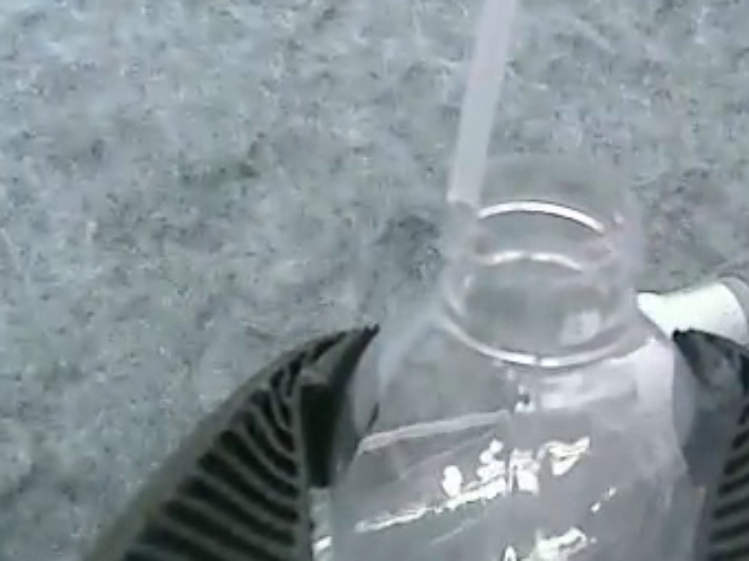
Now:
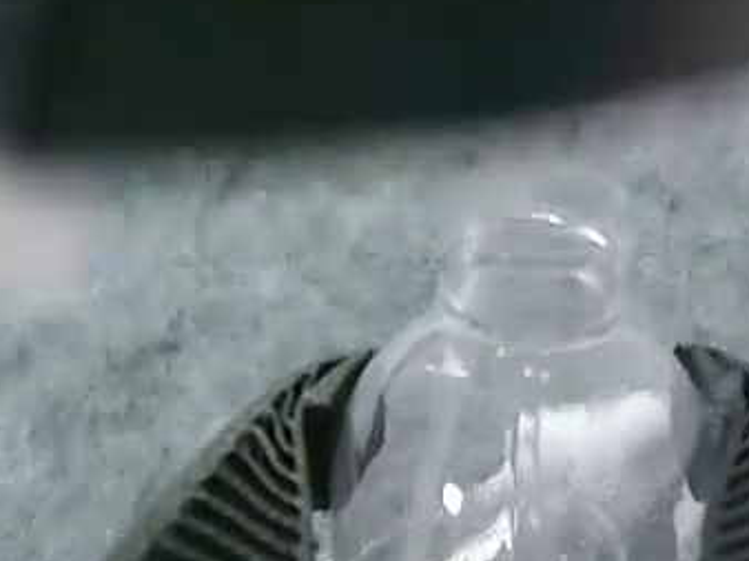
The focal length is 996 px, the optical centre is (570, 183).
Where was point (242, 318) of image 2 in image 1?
[324, 157]
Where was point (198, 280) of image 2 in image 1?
[283, 109]
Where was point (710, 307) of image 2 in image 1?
out of view
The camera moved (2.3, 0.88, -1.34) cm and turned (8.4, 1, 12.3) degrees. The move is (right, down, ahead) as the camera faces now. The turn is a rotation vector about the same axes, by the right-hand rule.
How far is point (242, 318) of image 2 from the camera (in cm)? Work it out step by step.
Match in image 1: (324, 157)
Lens distortion: small
Corrected for the turn = (324, 157) rotated by (-8.4, -1, -12.3) degrees = (319, 359)
Parallax in x = 319 - 242 = 77 px
Pixels from centre = 319 - 570 = -251 px
Depth = (focal length * move right - pixels from centre * move ahead) / parallax = (996 * 2.3 - (-251) * (-1.34)) / 77 = (2290.8 - 336.34) / 77 = 1954.46 / 77 = 25.4 cm
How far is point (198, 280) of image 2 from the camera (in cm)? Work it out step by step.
Match in image 1: (283, 109)
Lens distortion: small
Corrected for the turn = (283, 109) rotated by (-8.4, -1, -12.3) degrees = (269, 320)
Parallax in x = 269 - 198 = 71 px
Pixels from centre = 269 - 570 = -301 px
Depth = (focal length * move right - pixels from centre * move ahead) / parallax = (996 * 2.3 - (-301) * (-1.34)) / 71 = (2290.8 - 403.34) / 71 = 1887.46 / 71 = 26.6 cm
